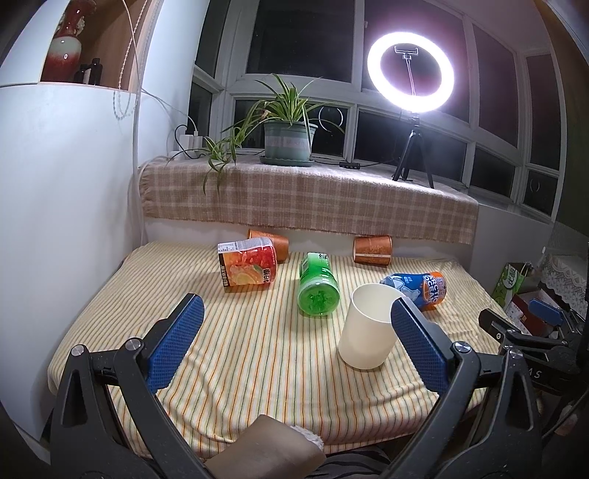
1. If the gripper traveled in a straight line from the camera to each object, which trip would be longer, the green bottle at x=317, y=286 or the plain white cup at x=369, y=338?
the green bottle
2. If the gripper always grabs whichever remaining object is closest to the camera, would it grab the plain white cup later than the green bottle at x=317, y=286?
no
